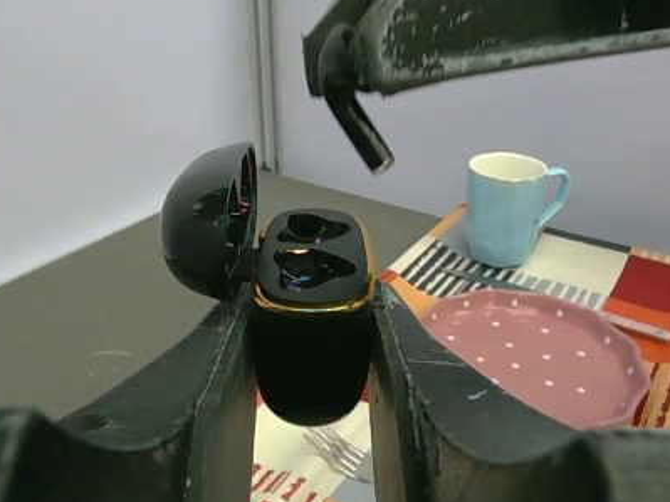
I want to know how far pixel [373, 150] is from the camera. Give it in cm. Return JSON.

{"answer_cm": 13.9}

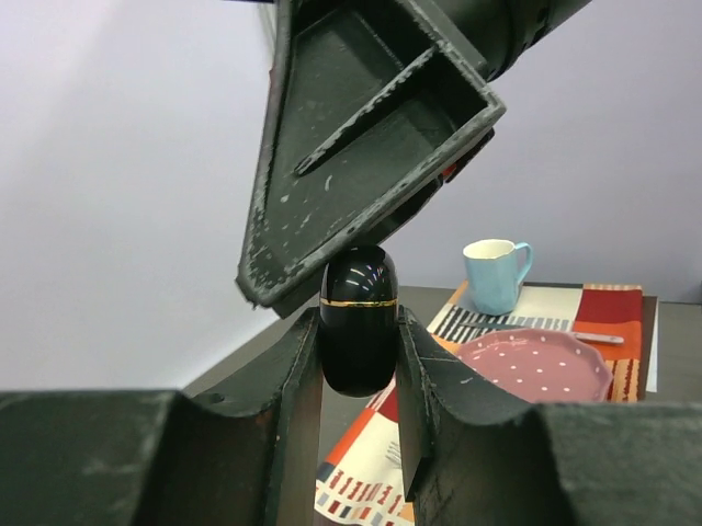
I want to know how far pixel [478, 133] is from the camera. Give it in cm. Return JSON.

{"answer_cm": 10.6}

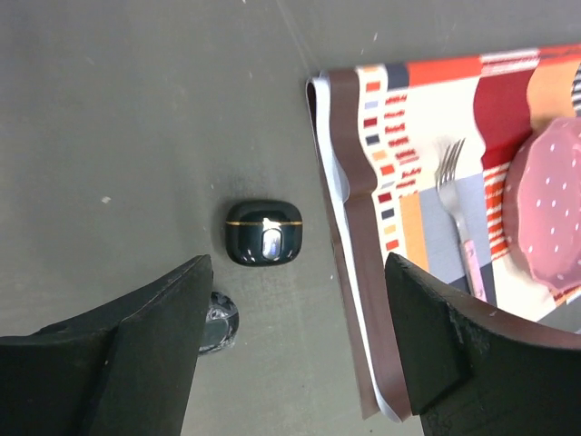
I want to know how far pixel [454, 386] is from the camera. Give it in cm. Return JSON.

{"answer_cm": 8.3}

